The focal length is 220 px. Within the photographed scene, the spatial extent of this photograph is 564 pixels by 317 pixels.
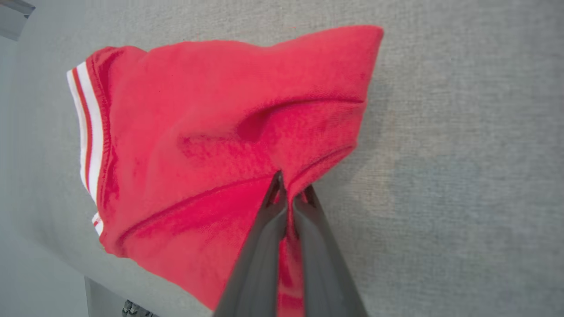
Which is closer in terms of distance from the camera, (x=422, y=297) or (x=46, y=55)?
(x=422, y=297)

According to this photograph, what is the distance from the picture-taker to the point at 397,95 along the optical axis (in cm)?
11.9

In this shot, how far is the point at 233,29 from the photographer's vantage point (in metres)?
0.161

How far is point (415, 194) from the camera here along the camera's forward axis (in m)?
0.117

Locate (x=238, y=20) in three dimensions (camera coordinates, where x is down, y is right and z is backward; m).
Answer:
(-0.103, -0.032, -0.160)

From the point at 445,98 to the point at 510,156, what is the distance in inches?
1.62

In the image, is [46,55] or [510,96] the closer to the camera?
[510,96]

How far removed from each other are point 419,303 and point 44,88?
49.6 centimetres

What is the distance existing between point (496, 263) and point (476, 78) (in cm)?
9.4

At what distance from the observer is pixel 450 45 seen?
11.0 centimetres

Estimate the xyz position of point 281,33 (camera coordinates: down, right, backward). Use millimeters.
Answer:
(-85, 0, -146)

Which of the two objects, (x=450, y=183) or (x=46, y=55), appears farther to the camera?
(x=46, y=55)

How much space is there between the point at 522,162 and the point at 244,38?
179mm

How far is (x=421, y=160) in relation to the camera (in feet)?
0.378

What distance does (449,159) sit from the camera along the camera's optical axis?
110mm

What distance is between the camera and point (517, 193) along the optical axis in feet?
0.326

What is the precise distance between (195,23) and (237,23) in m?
0.043

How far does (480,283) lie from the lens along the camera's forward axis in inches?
4.16

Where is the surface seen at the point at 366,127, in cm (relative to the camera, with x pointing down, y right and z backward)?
(-1.8, 5.0, -12.5)

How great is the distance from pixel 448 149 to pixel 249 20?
152mm

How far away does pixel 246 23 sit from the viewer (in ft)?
0.515
